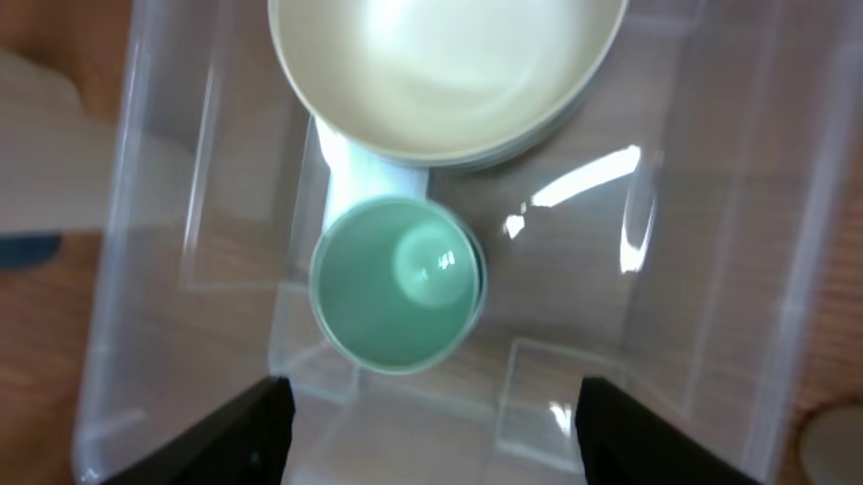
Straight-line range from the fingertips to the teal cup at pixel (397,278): 17.5 centimeters.
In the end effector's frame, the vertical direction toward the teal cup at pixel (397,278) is down.
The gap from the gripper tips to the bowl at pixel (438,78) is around 21.6 centimeters.
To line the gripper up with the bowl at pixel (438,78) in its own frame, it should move 0.5 centimeters right and 5.1 centimeters up.
